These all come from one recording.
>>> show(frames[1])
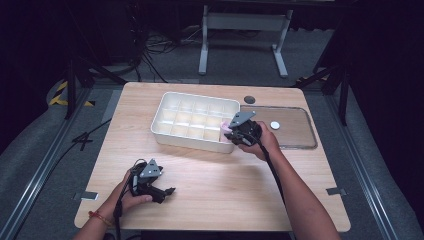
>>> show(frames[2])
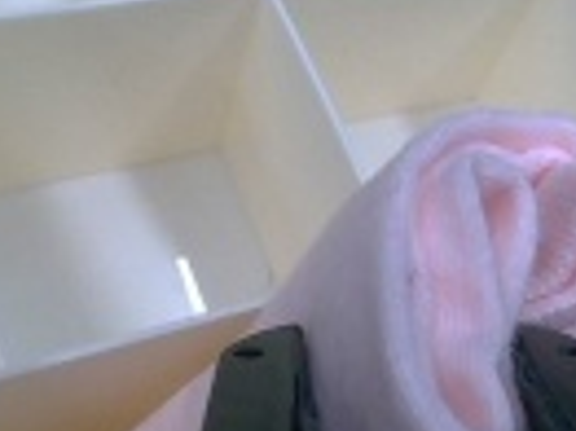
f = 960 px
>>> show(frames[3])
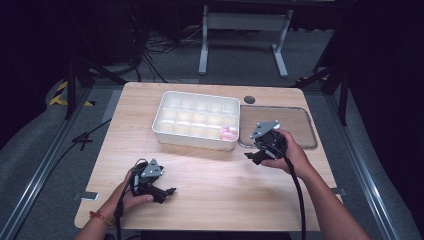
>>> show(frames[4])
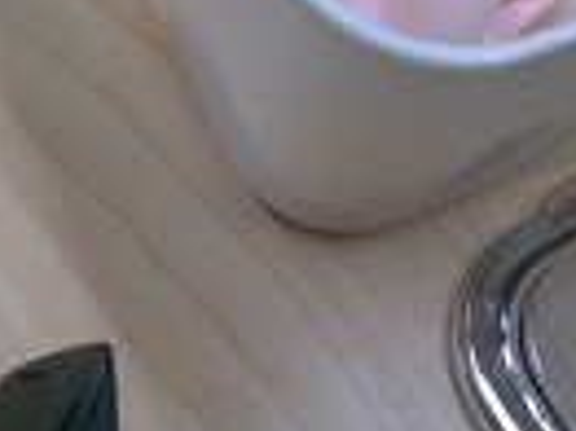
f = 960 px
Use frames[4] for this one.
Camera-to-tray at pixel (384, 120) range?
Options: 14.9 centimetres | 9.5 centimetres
14.9 centimetres
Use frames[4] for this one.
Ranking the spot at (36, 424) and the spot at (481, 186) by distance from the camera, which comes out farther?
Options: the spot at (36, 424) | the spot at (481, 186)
the spot at (481, 186)
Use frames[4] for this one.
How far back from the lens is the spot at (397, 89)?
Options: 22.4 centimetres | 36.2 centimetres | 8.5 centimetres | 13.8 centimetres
13.8 centimetres
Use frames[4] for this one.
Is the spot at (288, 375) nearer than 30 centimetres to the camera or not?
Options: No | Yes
Yes
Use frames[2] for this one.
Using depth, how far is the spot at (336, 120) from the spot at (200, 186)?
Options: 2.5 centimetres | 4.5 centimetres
4.5 centimetres
